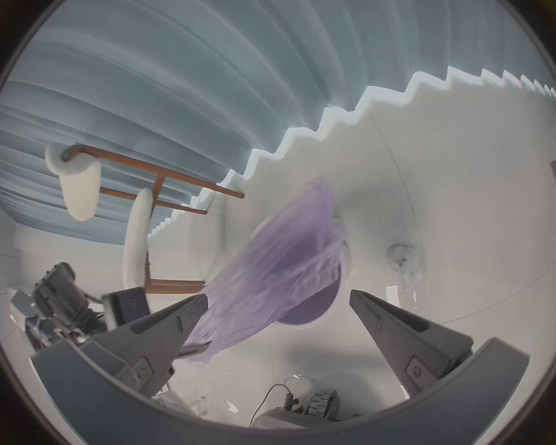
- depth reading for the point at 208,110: 0.442 m
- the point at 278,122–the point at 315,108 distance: 0.161 m
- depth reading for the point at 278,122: 0.552 m
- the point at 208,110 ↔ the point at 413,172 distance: 0.675 m
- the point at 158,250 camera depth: 1.404 m
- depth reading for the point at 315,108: 0.456 m
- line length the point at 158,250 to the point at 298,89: 1.826 m
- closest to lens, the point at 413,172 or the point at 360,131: the point at 413,172
